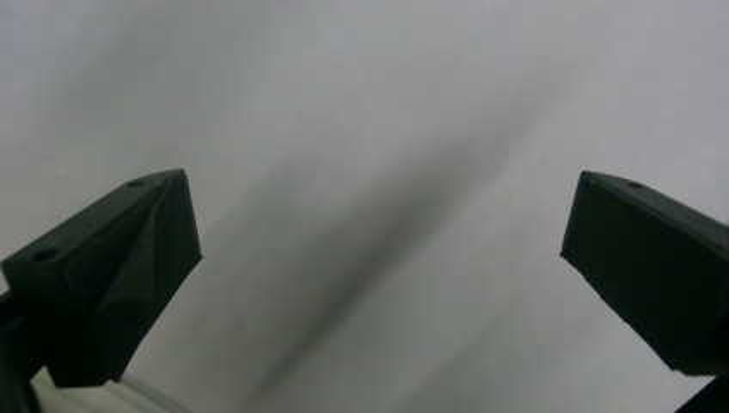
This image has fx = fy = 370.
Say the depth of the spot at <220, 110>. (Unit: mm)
110 mm from the camera.
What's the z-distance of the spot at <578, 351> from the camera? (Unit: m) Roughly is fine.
The camera is 0.15 m from the spot at <578, 351>.
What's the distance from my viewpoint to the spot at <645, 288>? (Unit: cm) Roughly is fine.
Its depth is about 7 cm.
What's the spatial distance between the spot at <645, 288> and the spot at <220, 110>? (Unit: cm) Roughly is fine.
Somewhere around 11 cm.
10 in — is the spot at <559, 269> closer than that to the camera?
Yes.
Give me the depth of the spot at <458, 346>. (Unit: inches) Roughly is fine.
The spot at <458, 346> sits about 6 in away.
